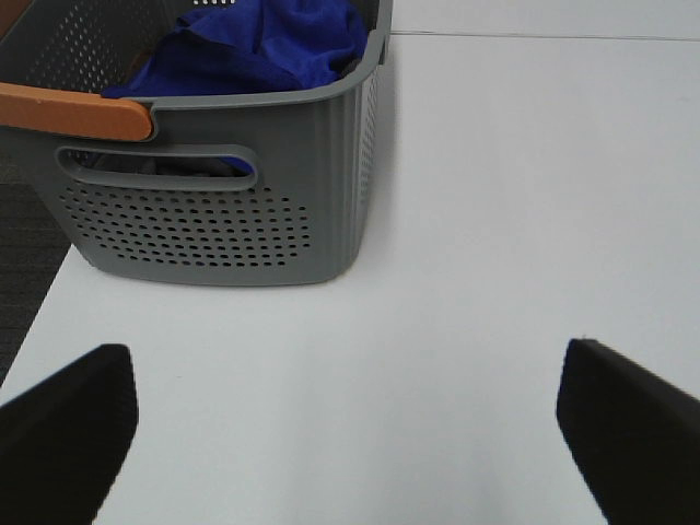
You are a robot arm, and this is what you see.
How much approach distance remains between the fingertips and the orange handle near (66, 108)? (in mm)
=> 194 millimetres
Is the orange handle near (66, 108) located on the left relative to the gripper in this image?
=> Yep
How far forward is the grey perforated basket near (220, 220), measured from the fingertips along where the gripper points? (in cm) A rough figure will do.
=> 25 centimetres
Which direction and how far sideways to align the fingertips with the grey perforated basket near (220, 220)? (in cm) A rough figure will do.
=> 8 centimetres to the left
